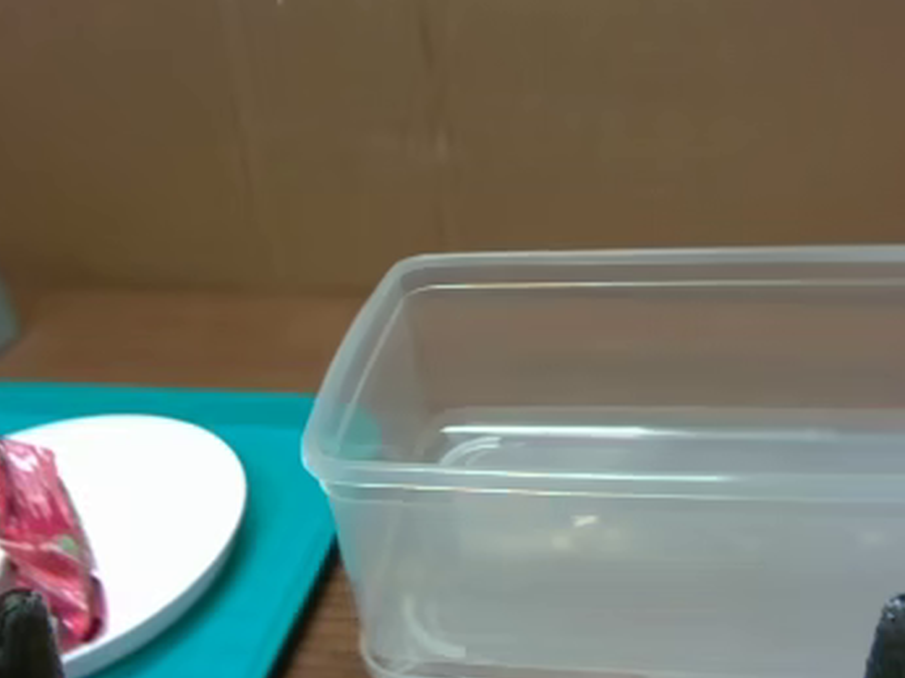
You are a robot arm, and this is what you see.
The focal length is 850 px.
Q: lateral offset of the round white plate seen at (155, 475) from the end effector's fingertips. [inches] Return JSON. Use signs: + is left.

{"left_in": 6.2}

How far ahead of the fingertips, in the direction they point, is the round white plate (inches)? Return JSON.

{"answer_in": 11.4}

